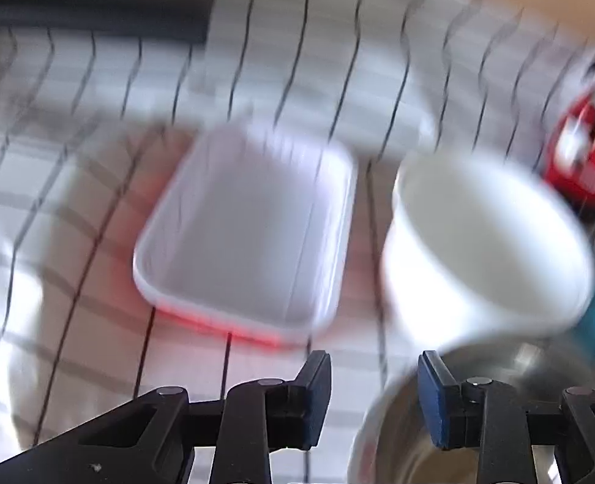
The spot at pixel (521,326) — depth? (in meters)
0.221 meters
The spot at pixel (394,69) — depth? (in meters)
0.372 meters
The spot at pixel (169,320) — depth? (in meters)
0.265 meters
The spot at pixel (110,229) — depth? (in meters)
0.268 meters
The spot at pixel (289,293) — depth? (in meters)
0.297 meters
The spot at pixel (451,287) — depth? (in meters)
0.221 meters
